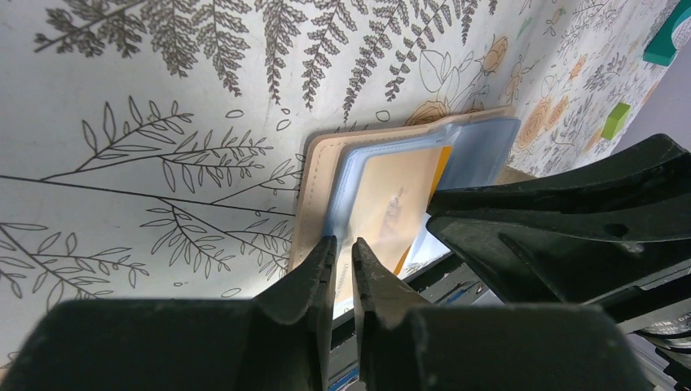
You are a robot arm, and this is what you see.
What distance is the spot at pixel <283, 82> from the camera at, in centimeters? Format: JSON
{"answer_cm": 9.9}

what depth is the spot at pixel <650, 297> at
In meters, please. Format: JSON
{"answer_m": 0.158}

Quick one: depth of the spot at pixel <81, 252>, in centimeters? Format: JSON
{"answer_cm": 8.7}

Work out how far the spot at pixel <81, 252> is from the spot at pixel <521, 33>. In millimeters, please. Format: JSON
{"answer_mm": 204}

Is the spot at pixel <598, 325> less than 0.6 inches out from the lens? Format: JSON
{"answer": false}

